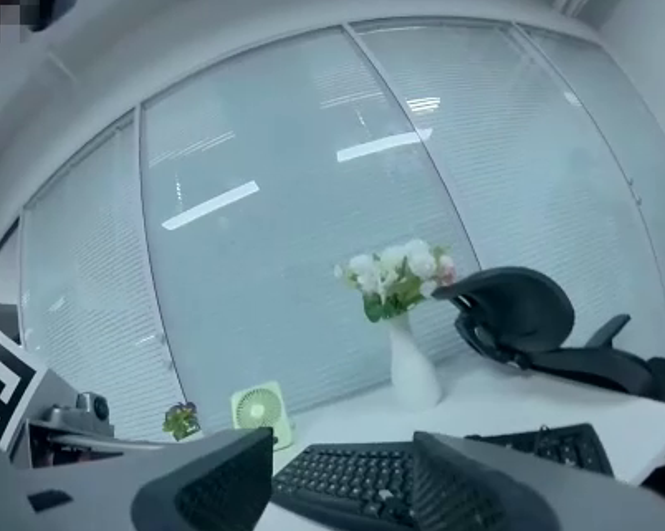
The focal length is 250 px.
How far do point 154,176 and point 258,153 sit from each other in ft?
1.392

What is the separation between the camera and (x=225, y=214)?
0.794 meters

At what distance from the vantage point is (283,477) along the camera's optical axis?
295mm

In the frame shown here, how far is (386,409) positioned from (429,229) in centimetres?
54.4

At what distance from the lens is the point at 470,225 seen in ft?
2.434

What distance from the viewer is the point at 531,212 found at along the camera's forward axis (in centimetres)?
74.7

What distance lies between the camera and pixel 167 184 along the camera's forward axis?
0.833 m

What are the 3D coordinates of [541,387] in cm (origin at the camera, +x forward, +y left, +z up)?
(30.7, -35.4, -19.2)

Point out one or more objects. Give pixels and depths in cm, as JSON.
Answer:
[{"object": "black office chair", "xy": [533, 325], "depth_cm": 30.4}, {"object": "keyboard", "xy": [368, 487], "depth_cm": 21.5}]

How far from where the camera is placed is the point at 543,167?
0.785 metres

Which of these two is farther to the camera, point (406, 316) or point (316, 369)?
point (316, 369)

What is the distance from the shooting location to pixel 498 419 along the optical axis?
28.6cm

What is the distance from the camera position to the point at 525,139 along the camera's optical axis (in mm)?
814

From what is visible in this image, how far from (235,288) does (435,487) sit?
75.9 cm

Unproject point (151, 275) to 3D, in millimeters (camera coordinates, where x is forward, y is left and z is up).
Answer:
(756, 620, -14)

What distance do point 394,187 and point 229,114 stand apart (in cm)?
68.7

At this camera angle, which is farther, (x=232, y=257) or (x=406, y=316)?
(x=232, y=257)
